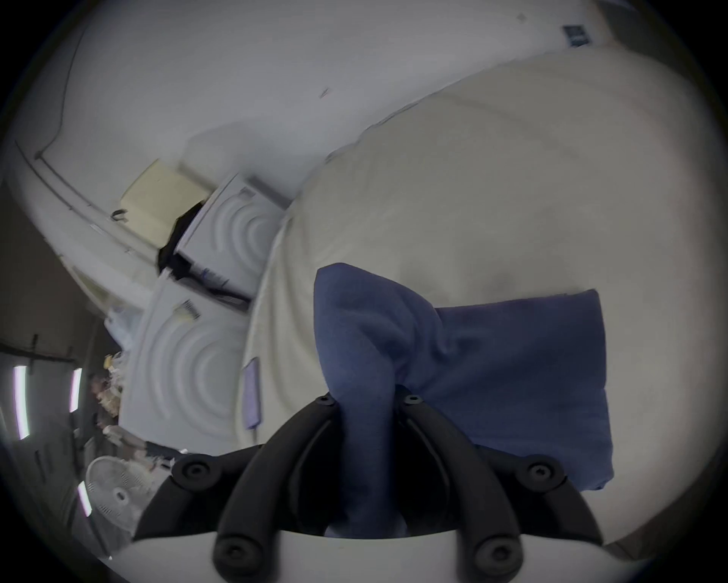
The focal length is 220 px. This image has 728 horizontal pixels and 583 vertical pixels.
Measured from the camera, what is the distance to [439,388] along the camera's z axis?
0.470ft

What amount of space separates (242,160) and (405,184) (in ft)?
3.55

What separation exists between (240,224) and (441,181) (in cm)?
86.6

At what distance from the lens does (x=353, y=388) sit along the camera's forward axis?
9.7 cm

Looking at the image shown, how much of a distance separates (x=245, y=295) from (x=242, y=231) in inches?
11.19

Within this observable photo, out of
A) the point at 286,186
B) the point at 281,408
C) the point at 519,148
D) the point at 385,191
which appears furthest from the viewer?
the point at 286,186

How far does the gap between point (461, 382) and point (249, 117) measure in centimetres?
125.2

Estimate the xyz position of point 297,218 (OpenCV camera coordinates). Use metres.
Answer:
(-0.222, -0.246, 0.676)

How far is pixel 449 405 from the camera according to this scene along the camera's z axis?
138mm

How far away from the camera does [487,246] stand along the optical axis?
217 millimetres

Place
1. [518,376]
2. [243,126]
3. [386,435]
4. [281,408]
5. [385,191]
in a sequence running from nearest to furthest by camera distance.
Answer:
1. [386,435]
2. [518,376]
3. [281,408]
4. [385,191]
5. [243,126]

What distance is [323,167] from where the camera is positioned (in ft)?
2.61

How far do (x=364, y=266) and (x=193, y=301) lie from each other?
2.153 feet

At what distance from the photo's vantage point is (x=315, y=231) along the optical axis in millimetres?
527

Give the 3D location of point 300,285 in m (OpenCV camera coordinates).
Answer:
(-0.138, -0.015, 0.456)

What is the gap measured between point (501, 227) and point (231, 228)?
3.119 ft

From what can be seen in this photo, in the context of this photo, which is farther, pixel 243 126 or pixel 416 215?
pixel 243 126

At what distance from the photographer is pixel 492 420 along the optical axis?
121 mm

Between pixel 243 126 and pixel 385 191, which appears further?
pixel 243 126

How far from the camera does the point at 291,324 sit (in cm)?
41.5

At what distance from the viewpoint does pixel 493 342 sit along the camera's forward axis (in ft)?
0.49

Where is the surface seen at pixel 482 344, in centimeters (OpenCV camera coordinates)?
(9.3, 4.1, 15.1)

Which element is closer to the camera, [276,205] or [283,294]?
[283,294]
